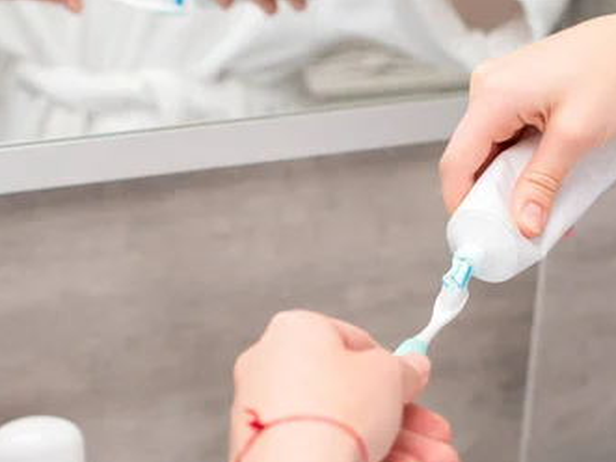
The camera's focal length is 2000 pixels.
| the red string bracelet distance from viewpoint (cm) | 89.0 |
